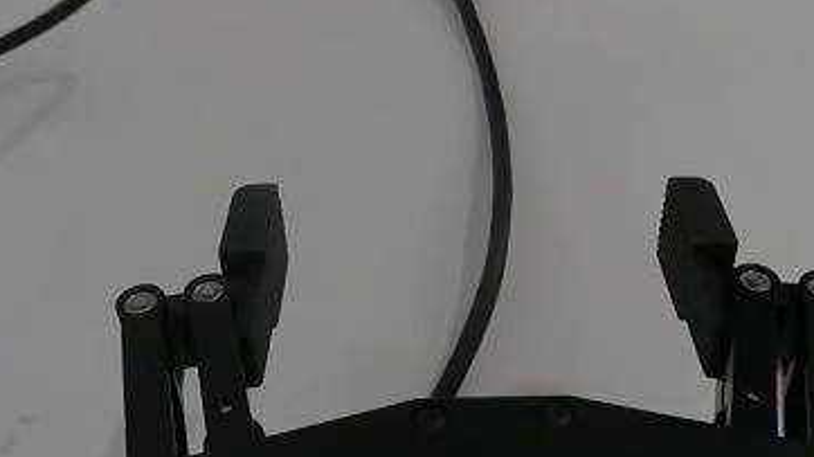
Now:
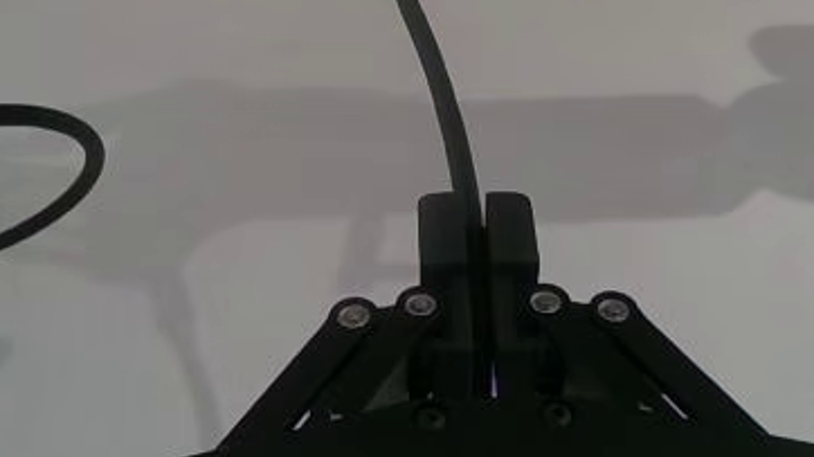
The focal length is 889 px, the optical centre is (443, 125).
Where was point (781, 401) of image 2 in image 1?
out of view
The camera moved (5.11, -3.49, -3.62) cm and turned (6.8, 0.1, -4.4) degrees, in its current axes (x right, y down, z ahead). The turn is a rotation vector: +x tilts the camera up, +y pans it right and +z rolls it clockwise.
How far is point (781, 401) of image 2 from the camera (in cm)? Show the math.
Match in image 1: out of view, so can't triangulate
Estimated depth ≈ 25.3 cm
